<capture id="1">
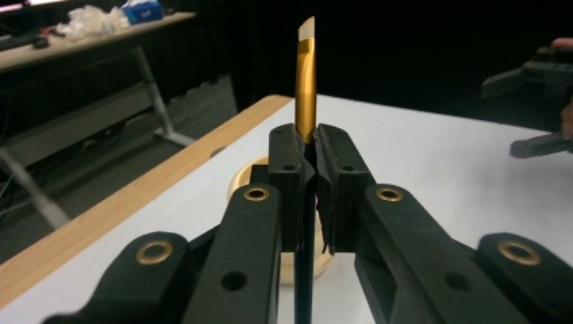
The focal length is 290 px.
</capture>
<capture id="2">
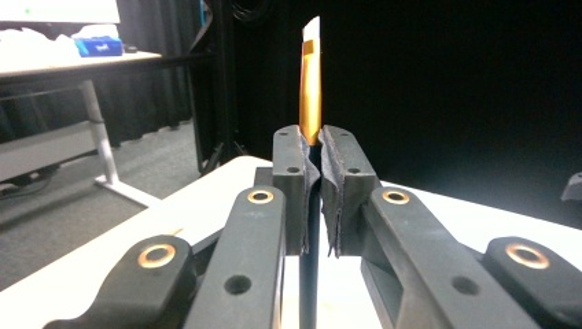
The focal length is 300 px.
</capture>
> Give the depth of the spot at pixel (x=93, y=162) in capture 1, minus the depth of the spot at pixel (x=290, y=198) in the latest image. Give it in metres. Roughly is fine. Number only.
1.7
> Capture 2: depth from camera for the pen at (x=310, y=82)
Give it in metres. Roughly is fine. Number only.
0.1
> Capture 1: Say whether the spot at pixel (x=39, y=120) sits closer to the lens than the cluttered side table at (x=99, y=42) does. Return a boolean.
false
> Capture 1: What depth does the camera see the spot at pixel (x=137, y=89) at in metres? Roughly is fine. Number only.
1.7
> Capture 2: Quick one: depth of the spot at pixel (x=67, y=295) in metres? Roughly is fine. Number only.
0.3
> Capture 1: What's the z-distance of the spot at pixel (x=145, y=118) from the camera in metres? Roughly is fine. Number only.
2.3
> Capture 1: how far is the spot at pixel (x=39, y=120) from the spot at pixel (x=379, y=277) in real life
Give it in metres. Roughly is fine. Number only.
1.9
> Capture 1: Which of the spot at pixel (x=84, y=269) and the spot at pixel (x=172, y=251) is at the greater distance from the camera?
spot at pixel (x=84, y=269)
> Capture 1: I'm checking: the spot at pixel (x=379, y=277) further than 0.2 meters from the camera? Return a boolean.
false
